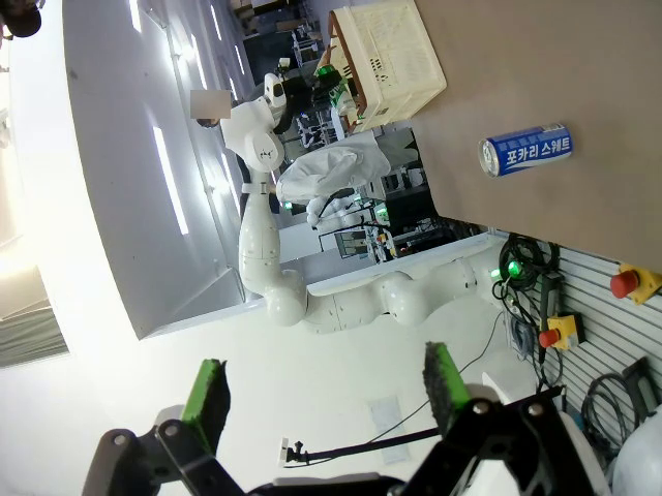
- Please compare pixel (x=581, y=186) and pixel (x=37, y=413) and say which is nearer to the camera.
- pixel (x=581, y=186)
- Please compare pixel (x=343, y=411) and pixel (x=460, y=63) and say which is nearer to the camera.
- pixel (x=460, y=63)
- Please compare pixel (x=227, y=288) and pixel (x=42, y=278) and say which is nearer to the camera.
- pixel (x=42, y=278)
